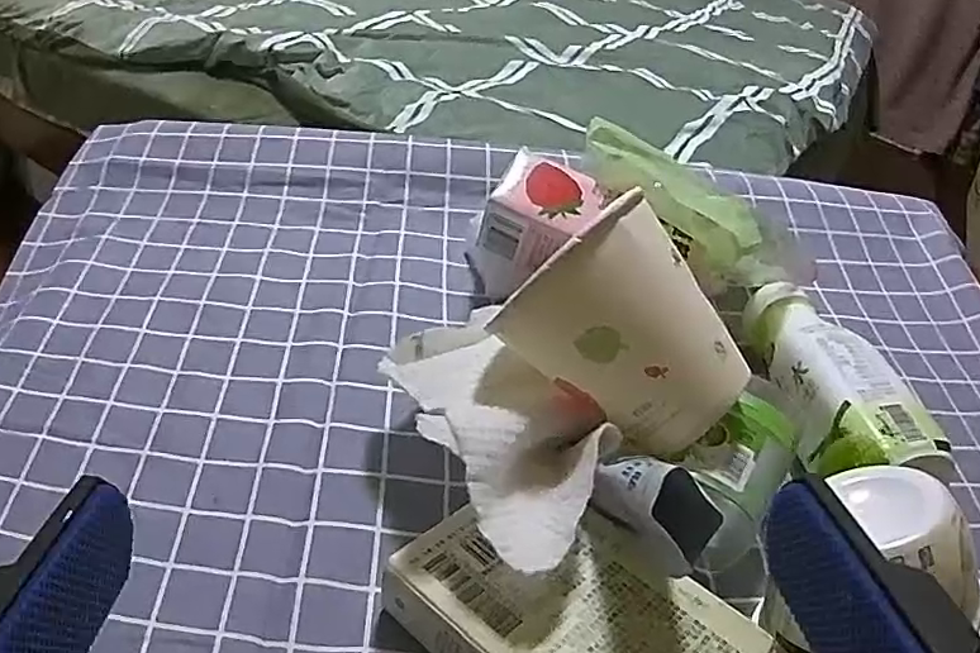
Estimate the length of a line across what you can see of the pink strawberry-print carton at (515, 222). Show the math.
Actual size ≈ 7.8 cm
Endpoints: (471, 262), (576, 168)
Size in pixels = sqrt((576 - 471)^2 + (262 - 168)^2) = 141 px
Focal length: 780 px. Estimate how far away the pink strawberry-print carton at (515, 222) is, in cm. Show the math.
Depth = focal length * actual size / size in pixels = 780 * 7.8 / 141 = 43.1 cm
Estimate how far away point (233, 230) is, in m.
0.473
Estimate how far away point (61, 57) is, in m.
1.440
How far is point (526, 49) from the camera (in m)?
1.336
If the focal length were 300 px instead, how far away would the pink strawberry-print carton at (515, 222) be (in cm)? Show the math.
Depth = focal length * actual size / size in pixels = 300 * 7.8 / 141 = 16.6 cm
